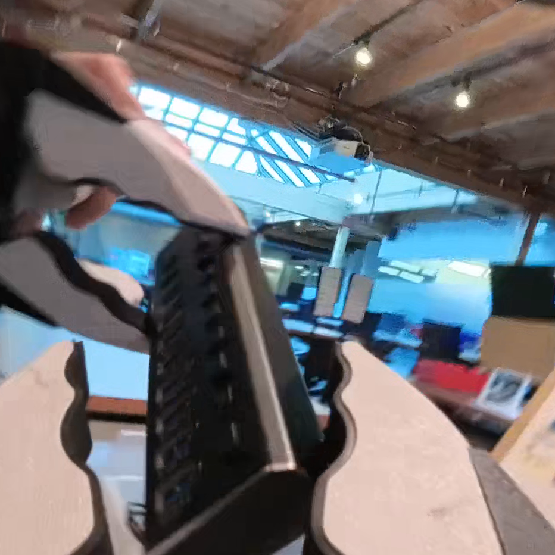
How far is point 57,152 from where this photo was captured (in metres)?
0.183

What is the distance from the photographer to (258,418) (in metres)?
0.105

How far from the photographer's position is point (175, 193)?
0.585 feet

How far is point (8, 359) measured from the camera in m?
0.905

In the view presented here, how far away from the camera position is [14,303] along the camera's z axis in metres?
0.201

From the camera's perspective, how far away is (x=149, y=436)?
13.1 centimetres

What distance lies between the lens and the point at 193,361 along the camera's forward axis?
14.0 centimetres

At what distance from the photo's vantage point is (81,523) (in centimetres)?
6.4

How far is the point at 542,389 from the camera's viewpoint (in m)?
0.540
